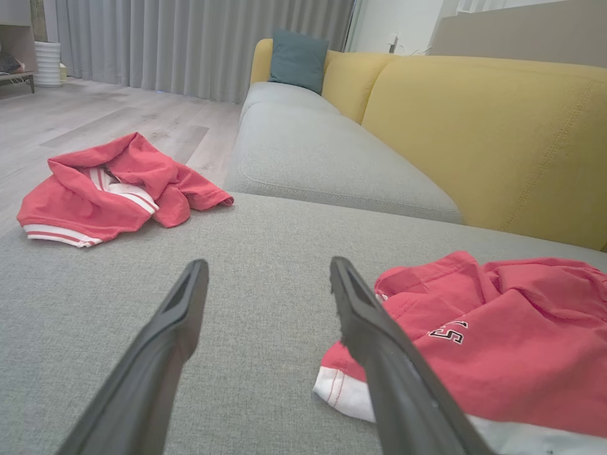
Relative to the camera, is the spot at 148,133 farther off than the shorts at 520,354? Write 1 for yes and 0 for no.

1

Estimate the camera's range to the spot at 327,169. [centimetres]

about 74 cm

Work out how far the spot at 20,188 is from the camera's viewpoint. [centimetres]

about 105 cm

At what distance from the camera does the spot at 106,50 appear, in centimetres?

about 311 cm

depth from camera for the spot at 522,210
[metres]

about 0.71 m

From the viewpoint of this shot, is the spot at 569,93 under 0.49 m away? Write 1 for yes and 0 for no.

0

